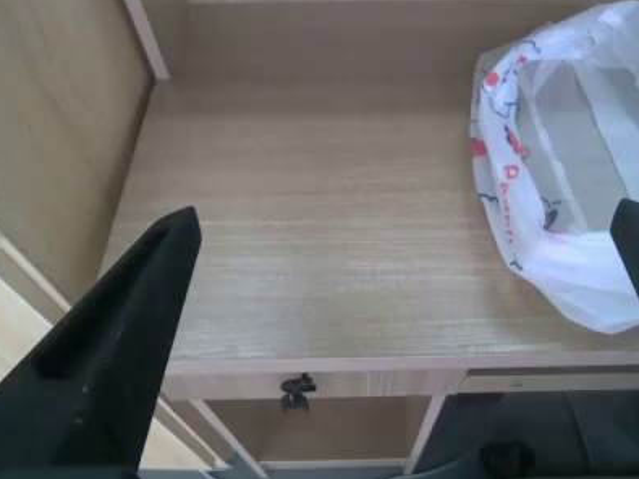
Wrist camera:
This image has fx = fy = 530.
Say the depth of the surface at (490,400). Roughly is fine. 41 in
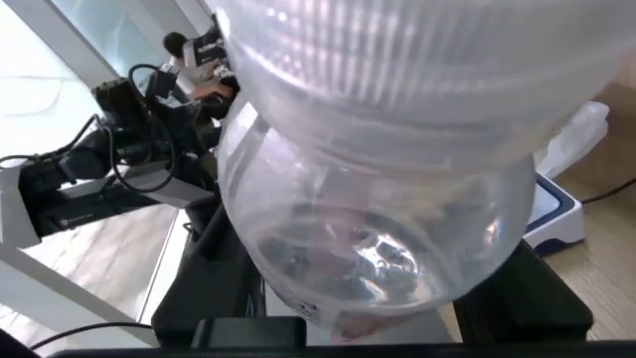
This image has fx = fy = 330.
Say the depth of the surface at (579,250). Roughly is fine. 17 in
